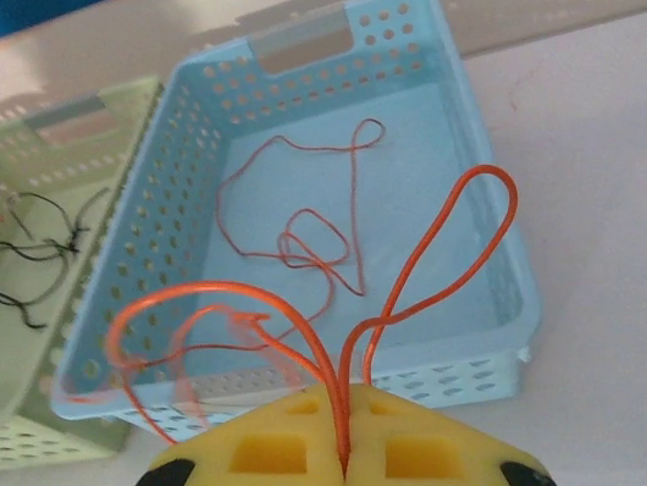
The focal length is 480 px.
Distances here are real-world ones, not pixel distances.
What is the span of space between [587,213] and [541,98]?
115 mm

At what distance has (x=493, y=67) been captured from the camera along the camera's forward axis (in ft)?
1.258

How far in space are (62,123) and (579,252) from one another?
42.2 cm

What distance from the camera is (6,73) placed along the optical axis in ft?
1.576

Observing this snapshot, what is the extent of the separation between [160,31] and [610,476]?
46.3 centimetres

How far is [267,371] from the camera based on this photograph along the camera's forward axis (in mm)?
183

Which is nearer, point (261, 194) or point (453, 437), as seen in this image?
point (453, 437)

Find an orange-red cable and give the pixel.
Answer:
[430, 255]

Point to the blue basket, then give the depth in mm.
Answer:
(457, 77), 254 mm

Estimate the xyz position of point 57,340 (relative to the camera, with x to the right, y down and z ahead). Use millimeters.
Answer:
(-130, 48, 239)

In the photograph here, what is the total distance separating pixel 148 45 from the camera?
1.475ft

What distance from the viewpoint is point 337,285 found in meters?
0.298

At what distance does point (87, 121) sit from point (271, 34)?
0.185m

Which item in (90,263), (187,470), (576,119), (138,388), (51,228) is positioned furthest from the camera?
(51,228)

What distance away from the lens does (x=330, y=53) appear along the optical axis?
1.238 feet

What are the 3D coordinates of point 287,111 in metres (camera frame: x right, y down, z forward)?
(-0.030, -0.112, 0.409)

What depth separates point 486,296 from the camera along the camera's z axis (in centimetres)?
25.8

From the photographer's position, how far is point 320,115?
410 mm

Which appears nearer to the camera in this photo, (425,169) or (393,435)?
(393,435)
